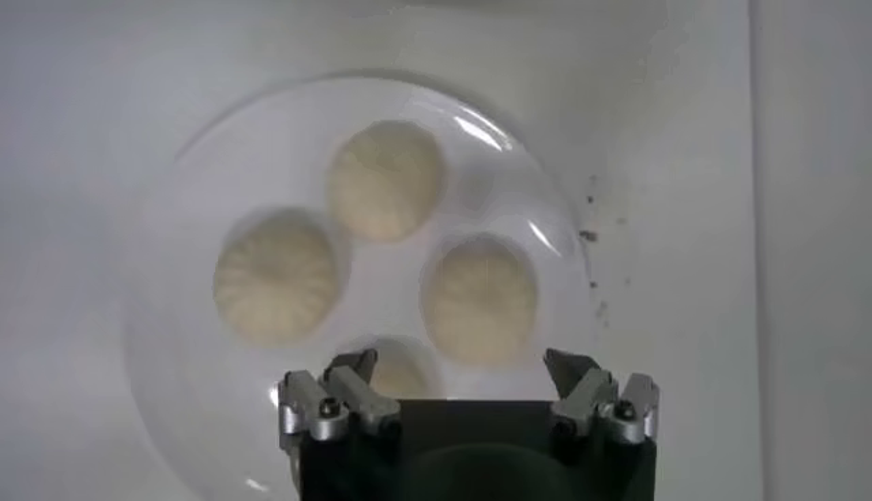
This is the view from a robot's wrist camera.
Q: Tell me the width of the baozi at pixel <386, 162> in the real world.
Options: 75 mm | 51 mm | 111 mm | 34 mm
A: 75 mm
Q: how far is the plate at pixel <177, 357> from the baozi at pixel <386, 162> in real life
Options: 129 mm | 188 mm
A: 188 mm
